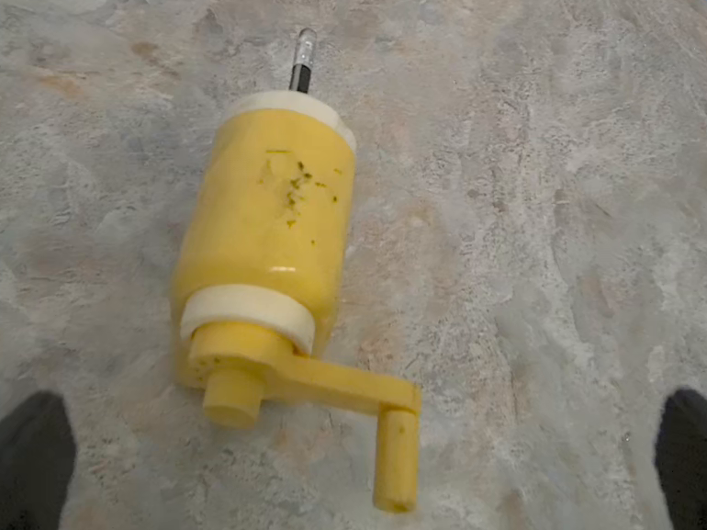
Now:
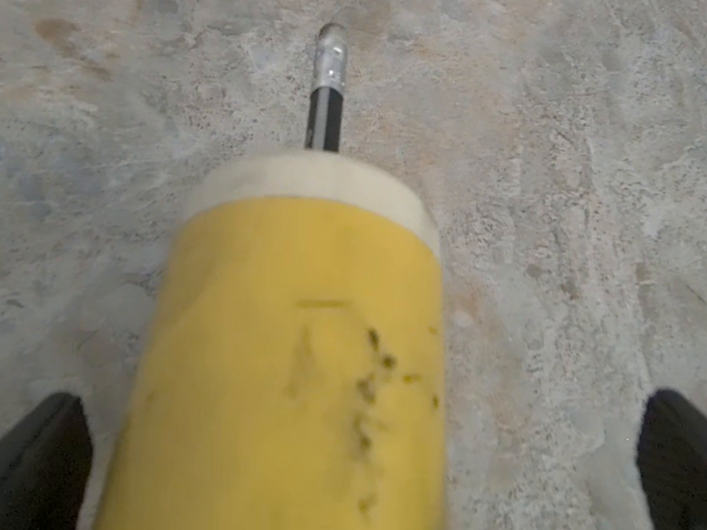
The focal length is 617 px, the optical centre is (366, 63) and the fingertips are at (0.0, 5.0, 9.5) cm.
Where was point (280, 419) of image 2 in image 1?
[254, 192]
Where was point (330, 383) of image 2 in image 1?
[277, 179]
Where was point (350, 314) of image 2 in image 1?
[290, 155]
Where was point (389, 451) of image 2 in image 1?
[304, 207]
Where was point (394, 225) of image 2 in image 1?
[319, 122]
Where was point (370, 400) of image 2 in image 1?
[296, 187]
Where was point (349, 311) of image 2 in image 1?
[289, 154]
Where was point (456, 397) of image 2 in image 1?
[406, 266]
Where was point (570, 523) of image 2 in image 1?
[480, 340]
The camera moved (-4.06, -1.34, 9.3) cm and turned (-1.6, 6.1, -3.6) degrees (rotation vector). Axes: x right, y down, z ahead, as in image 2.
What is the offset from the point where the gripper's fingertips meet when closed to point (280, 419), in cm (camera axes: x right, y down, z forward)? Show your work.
Match in image 1: (254, 192)
Lens distortion: small
With the camera's turn undone = (254, 192) rotated by (1.6, -6.1, 3.6) degrees = (178, 168)
Disparity in y = 168 − 419 = -251 px
Pixels from centre = 168 − 63 = 105 px
Depth = (focal length × move down − pixels from centre × move ahead) / disparity = (617 × (-1.34) − 105 × 9.3) / (-251) = (-826.78 − 976.5) / (-251) = -1803.28 / (-251) = 7.2 cm
Right of the camera ≈ -1.0 cm
Down from the camera ≈ 3.9 cm
Offset = (right, down, depth) − fingertips = (-1.0, 3.9, 7.2) − (0.0, 5.0, 9.5) = (-1.0, -1.1, -2.3) cm
Between the fingers? no
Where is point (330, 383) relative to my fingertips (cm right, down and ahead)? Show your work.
Match in image 1: (277, 179)
Lens distortion: small
With the camera's turn undone = (277, 179) rotated by (1.6, -6.1, 3.6) degrees = (203, 156)
Disparity in y = 156 − 383 = -227 px
Pixels from centre = 156 − 63 = 93 px
Depth = (focal length × move down − pixels from centre × move ahead) / disparity = (617 × (-1.34) − 93 × 9.3) / (-227) = (-826.78 − 864.9) / (-227) = -1691.68 / (-227) = 7.5 cm
Right of the camera ≈ -0.4 cm
Down from the camera ≈ 3.6 cm
Offset = (right, down, depth) − fingertips = (-0.4, 3.6, 7.5) − (0.0, 5.0, 9.5) = (-0.4, -1.4, -2.0) cm
Between the fingers? no
